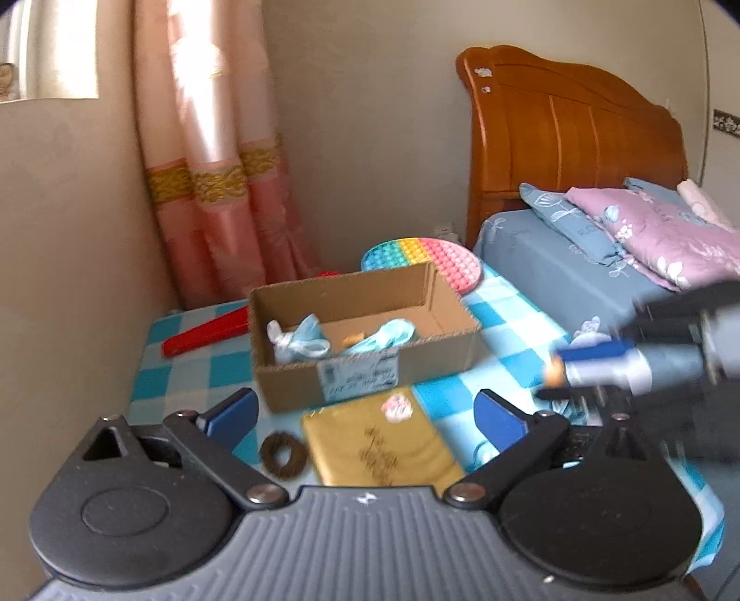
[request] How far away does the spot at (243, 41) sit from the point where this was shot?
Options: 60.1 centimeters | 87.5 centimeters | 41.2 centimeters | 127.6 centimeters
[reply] 41.2 centimeters
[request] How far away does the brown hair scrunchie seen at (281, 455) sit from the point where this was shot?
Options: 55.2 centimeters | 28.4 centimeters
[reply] 28.4 centimeters
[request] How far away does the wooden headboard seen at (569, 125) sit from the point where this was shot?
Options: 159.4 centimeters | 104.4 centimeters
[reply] 104.4 centimeters
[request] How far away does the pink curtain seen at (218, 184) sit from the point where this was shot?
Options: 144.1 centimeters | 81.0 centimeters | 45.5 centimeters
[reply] 45.5 centimeters
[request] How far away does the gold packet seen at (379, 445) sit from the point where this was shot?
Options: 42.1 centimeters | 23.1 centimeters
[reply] 23.1 centimeters
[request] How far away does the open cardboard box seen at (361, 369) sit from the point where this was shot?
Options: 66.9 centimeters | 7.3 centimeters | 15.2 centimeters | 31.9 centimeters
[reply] 31.9 centimeters
